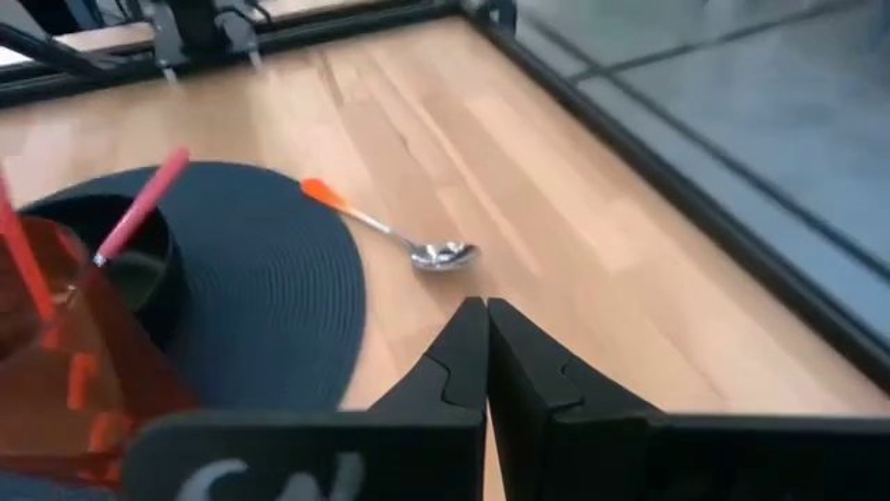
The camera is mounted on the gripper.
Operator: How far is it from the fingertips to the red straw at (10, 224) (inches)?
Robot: Around 7.8 inches.
